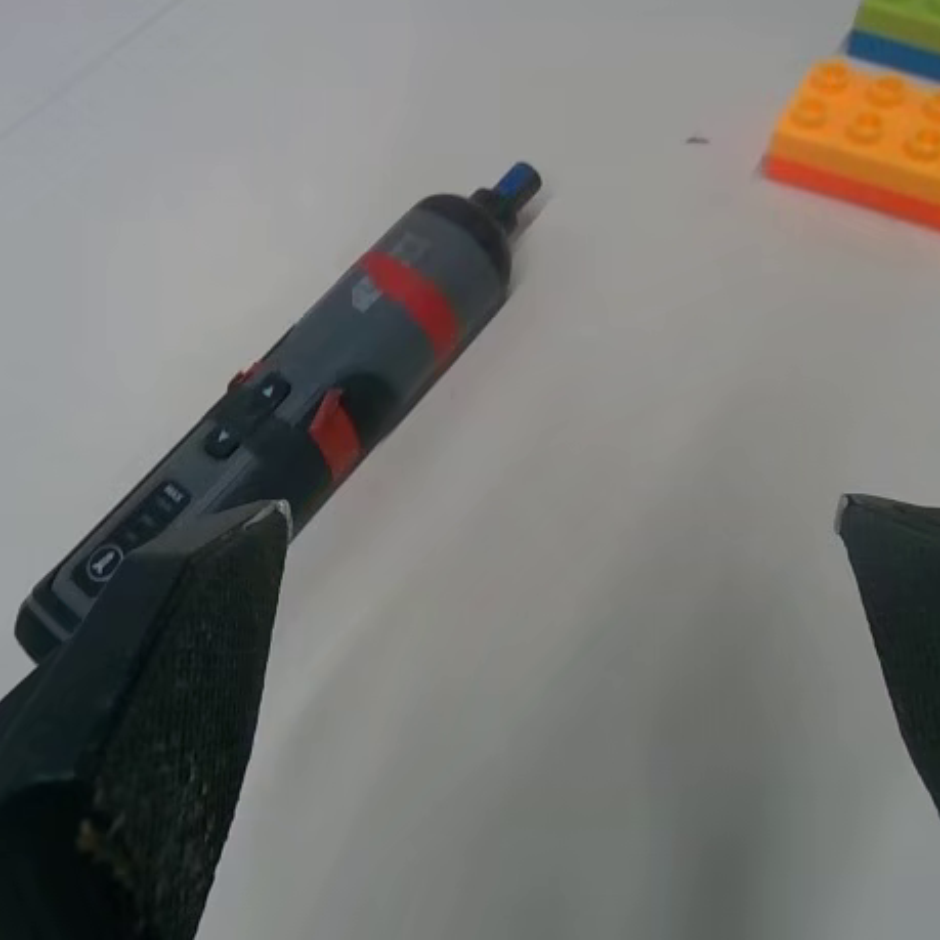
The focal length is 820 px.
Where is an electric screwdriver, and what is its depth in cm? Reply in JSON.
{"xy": [302, 416], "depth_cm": 17.9}
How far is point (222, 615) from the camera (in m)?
0.080
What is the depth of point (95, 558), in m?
0.168
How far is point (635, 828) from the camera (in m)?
0.147
